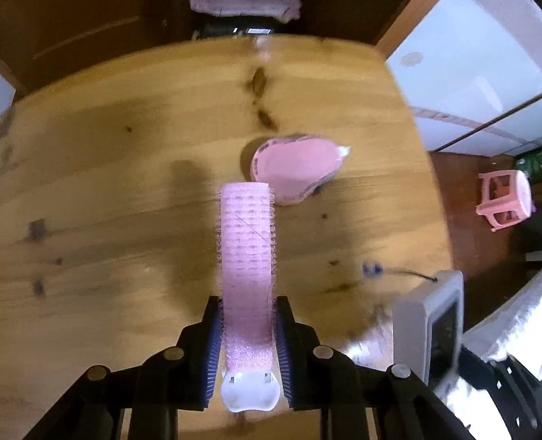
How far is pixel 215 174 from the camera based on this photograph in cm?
19.2

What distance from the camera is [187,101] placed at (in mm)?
196

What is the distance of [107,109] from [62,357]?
0.226 m

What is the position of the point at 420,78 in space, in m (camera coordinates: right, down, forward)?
(0.380, -0.356, 0.491)

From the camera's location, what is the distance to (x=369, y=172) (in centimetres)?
21.8

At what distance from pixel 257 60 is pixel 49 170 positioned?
221 mm

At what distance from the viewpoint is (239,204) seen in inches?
4.56

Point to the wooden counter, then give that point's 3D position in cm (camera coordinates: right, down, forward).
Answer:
[79,210], at (-15.3, -1.1, 16.6)

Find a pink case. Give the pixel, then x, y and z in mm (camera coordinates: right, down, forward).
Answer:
(292, 169), at (16, -38, 187)

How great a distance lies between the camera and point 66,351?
0.474 ft

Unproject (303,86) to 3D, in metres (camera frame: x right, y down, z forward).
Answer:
(0.033, -0.127, 0.220)

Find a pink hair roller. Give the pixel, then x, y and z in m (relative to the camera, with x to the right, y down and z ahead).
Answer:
(247, 252), at (-0.010, 0.014, 0.114)

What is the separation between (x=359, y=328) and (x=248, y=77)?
0.241 meters

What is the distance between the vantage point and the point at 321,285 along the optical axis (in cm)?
19.5

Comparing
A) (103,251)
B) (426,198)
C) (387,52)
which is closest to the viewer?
(103,251)

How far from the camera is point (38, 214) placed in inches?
6.15

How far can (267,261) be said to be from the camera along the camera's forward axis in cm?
11.3

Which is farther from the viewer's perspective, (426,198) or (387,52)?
(387,52)

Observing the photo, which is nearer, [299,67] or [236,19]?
[299,67]

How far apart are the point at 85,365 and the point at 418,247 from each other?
0.319 metres
